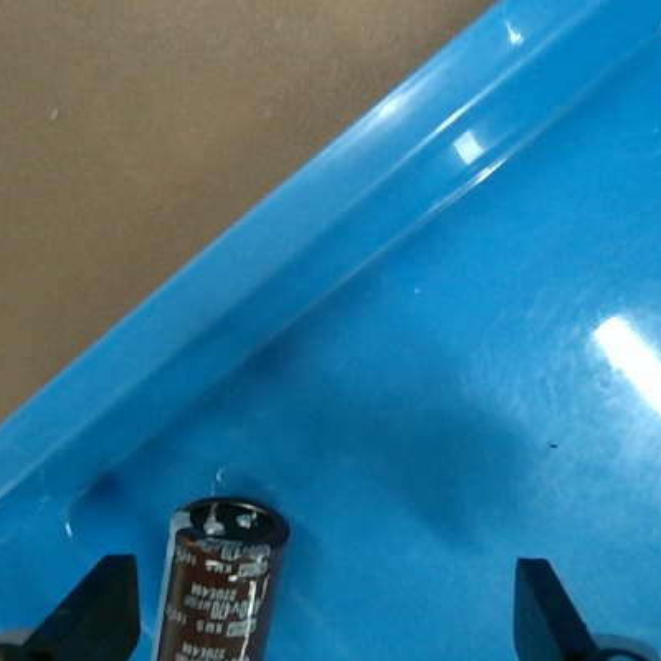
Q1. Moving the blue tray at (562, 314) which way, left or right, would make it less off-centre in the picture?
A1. left

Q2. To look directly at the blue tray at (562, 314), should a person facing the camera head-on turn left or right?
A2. left

